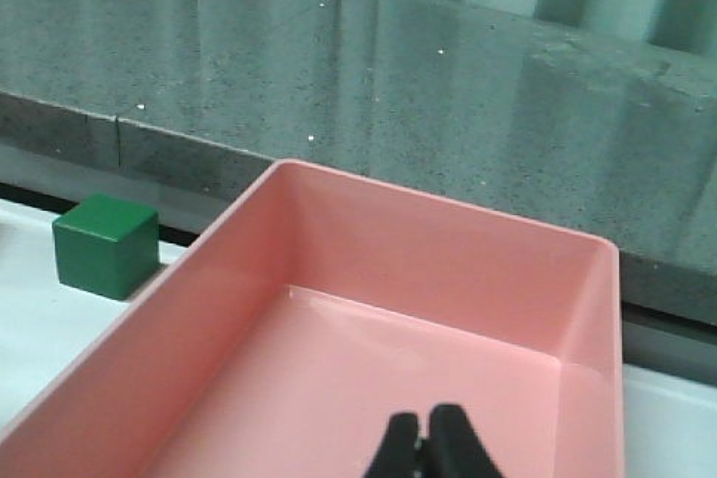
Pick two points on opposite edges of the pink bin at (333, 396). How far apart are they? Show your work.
Actual size ≈ 26.7 cm
Opposite edges: (31, 405), (620, 388)
Apparent size = sqrt((620 - 31)^2 + (405 - 388)^2) = 589 px
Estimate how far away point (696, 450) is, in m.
0.488
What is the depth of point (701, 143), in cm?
72.5
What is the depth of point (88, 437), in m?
0.328
